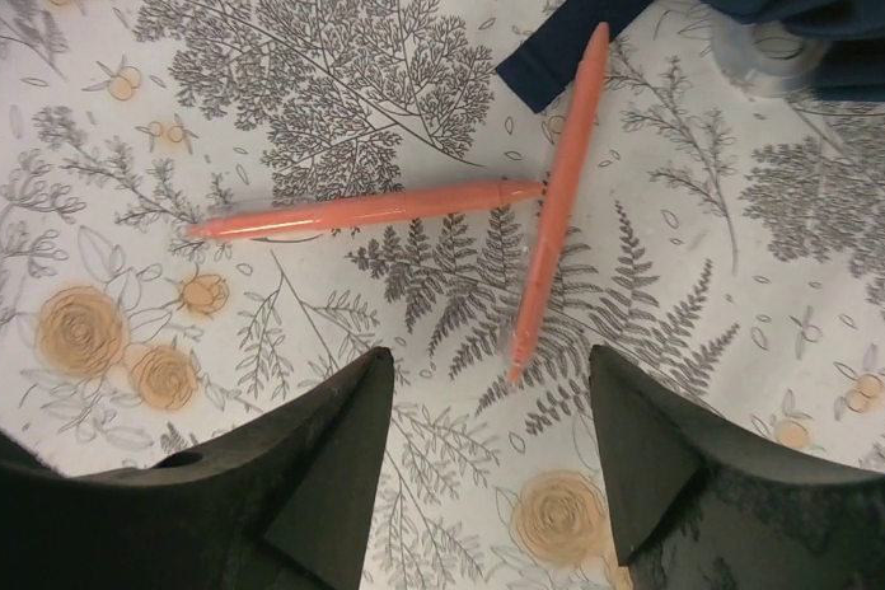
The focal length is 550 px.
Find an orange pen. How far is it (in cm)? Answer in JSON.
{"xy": [567, 164], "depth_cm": 21.4}
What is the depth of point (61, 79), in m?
0.23
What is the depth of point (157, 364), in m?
0.23
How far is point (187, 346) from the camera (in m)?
0.23
